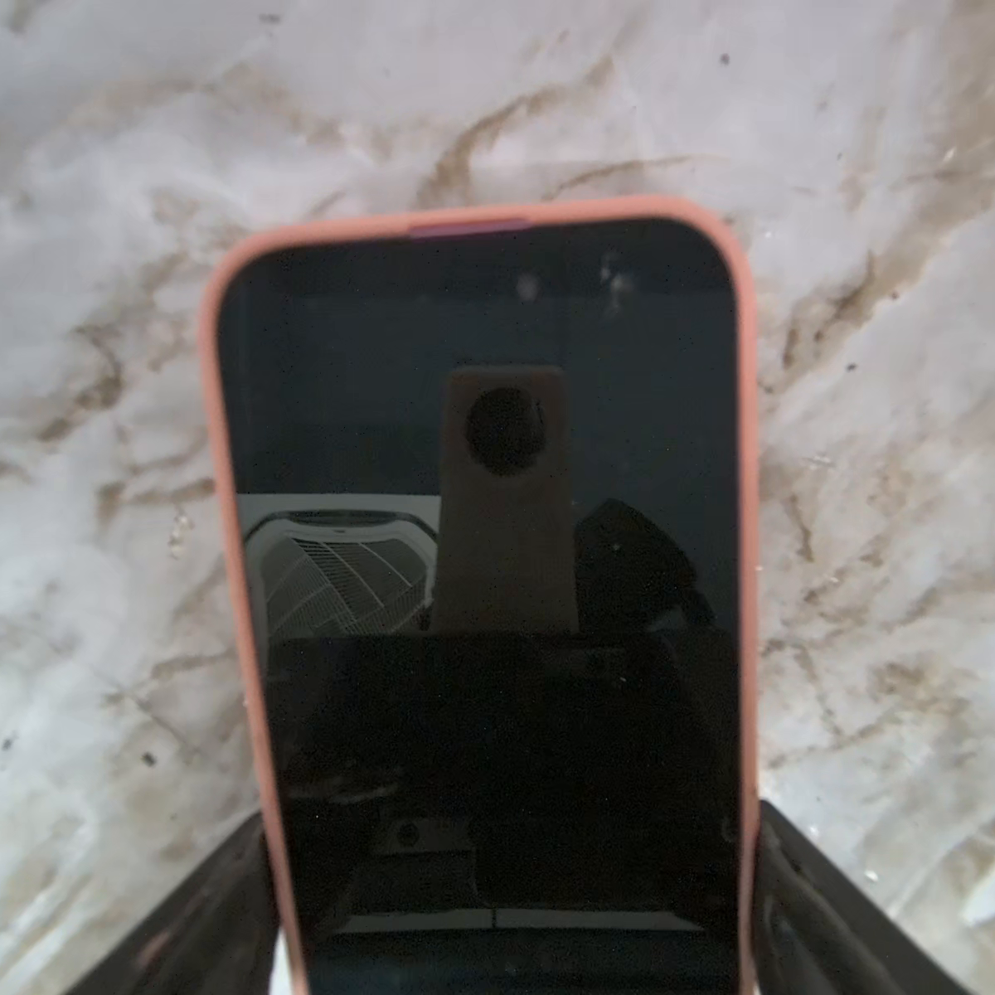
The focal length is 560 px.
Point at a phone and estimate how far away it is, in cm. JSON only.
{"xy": [444, 599], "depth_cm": 8.2}
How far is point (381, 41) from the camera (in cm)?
7.9
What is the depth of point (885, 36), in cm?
8.0
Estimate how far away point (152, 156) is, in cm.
8.1
